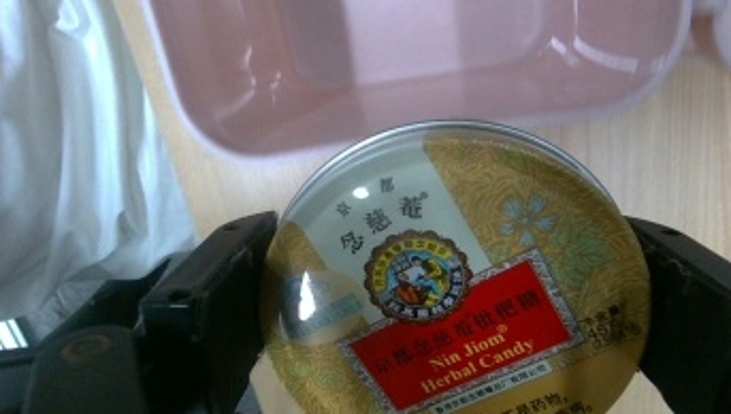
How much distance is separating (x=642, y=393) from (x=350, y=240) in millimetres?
363

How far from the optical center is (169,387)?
2.80 inches

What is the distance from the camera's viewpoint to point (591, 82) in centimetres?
25.5

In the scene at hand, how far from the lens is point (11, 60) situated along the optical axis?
0.868ft

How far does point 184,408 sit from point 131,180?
0.286m

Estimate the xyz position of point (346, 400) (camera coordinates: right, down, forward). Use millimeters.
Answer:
(-3, 36, 86)

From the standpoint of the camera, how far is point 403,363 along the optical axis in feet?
0.271

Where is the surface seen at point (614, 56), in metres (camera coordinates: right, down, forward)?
(0.138, -0.083, 0.249)

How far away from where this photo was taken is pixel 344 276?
0.080 meters

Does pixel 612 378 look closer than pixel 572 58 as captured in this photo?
Yes

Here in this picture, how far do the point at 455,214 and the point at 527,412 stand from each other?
4.1cm

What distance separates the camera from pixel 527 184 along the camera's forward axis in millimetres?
72

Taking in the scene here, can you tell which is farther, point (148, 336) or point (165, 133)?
point (165, 133)

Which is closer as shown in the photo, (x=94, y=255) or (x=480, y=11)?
(x=480, y=11)

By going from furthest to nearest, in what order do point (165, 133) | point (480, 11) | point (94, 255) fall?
point (94, 255) > point (165, 133) > point (480, 11)

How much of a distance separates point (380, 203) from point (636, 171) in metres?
0.256

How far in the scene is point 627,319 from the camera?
77mm

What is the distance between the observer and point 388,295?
0.079m

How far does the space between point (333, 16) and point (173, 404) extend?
227mm

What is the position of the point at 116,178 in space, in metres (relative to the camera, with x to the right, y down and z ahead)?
(-0.162, -0.019, 0.314)

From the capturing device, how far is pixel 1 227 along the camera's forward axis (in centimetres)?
29.1

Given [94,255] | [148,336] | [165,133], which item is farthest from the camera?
[94,255]

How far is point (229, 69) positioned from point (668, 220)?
28.2 centimetres
